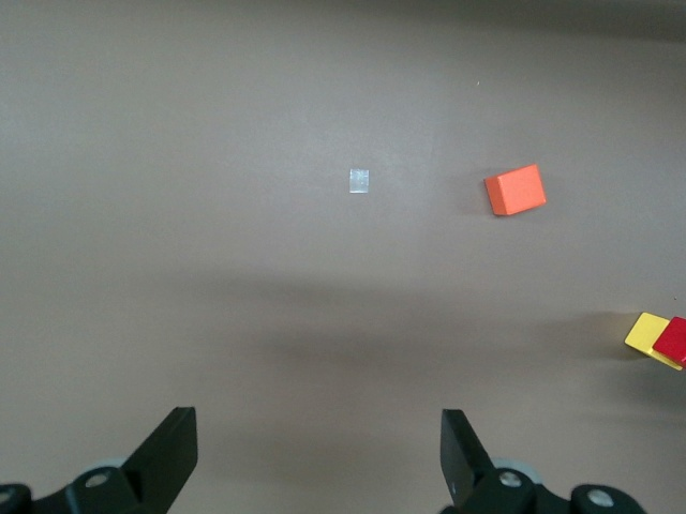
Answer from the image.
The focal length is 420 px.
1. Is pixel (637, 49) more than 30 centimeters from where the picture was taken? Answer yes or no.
yes
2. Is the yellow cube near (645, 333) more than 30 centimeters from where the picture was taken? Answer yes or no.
yes
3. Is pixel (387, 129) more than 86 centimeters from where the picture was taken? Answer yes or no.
no
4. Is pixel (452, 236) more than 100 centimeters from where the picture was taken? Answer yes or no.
no
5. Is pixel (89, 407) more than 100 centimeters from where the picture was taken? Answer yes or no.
no
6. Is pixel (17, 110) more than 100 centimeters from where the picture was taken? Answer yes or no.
no
